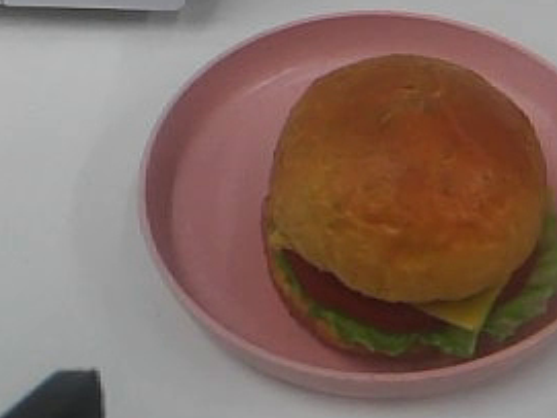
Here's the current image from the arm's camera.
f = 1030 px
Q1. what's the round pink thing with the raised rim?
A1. a pink plate

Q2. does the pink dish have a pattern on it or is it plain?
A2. it looks plain pink, with no pattern on it.

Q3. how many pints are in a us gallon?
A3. there are 8 us pints in a us gallon.

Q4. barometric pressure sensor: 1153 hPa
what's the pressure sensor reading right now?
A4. 1153 hPa

Q5. The plate @ column 196, row 188 — depth?
A5. 0.450m

Q6. How far is the spot at column 140, row 17 from where the picture was taken?
A6. 0.540m

Q7. Let me know the depth of the burger @ column 410, row 198.
A7. 0.341m

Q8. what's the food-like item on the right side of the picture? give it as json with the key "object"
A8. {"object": "burger"}

